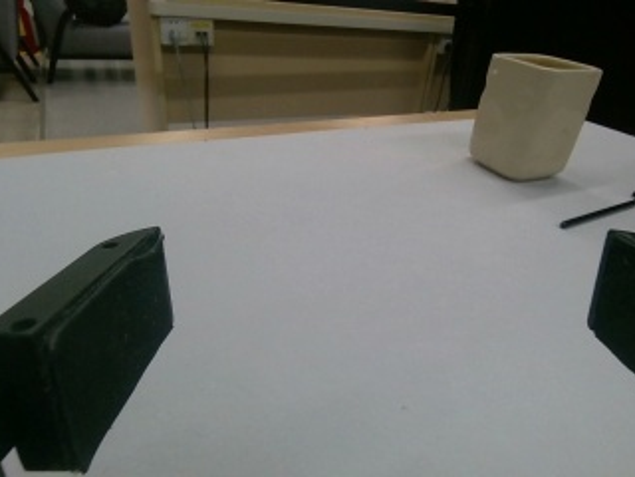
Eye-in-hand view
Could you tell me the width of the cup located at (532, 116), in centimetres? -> Best guess: 9.9 centimetres.
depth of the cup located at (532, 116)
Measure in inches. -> Roughly 15.4 inches.
